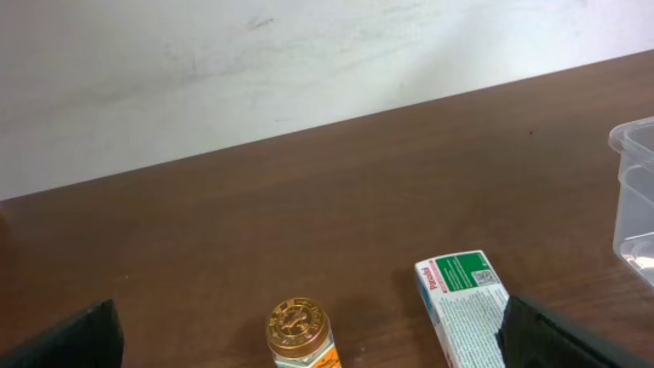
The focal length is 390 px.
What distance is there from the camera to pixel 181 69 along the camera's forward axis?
22.63 inches

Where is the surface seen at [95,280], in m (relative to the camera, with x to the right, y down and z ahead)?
(-0.247, 0.102, 0.409)

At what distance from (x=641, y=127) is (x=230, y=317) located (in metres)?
0.33

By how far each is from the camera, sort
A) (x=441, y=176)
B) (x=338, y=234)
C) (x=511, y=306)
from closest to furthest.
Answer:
(x=511, y=306) → (x=338, y=234) → (x=441, y=176)

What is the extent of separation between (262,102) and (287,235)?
0.912 ft

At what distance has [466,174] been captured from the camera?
1.426 ft

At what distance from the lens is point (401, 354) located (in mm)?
269

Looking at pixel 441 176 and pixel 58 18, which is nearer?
pixel 441 176

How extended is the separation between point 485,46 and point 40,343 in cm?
64.4

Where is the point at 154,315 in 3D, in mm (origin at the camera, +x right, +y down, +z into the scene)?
(-155, 118, 348)

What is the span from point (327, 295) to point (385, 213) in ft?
0.38

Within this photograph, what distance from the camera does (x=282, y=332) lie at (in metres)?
0.24

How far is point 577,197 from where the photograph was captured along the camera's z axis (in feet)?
1.20

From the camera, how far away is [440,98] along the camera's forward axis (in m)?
0.63

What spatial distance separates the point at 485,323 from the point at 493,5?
490mm

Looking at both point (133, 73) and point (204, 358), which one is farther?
point (133, 73)

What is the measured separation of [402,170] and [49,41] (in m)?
0.53

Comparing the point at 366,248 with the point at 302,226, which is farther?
the point at 302,226

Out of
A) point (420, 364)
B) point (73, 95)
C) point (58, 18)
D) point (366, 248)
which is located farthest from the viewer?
point (73, 95)

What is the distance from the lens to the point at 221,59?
572 mm

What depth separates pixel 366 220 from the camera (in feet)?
1.32

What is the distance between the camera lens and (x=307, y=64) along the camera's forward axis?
23.10 inches

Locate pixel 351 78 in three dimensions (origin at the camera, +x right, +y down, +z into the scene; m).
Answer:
(0.038, -0.162, 0.602)
